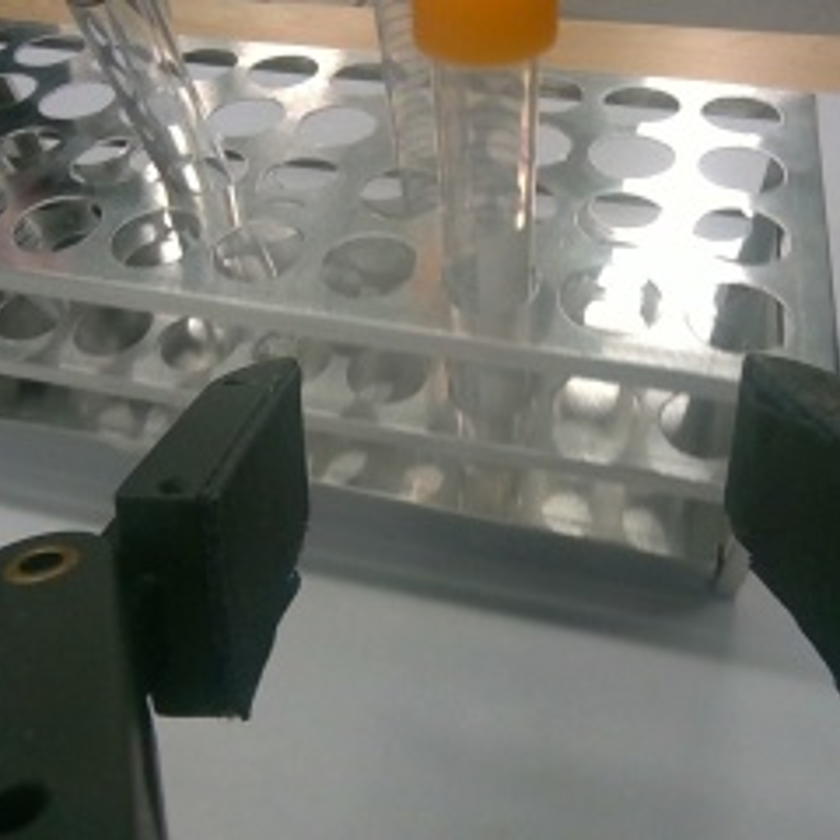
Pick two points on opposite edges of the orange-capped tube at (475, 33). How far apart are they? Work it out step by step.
Real size ≈ 1.9 cm
Edges: (418, 33), (554, 33)
Size in pixels = 554 − 418 = 136 px
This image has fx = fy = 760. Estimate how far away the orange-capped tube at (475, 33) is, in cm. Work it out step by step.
Depth = focal length × real size ÷ size in pixels = 760 × 1.9 ÷ 136 = 10.6 cm
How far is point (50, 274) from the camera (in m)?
0.15
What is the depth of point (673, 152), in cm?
16.9
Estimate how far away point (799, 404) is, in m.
0.09
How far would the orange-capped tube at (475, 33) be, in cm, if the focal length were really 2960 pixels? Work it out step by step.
Depth = focal length × real size ÷ size in pixels = 2960 × 1.9 ÷ 136 = 41.4 cm
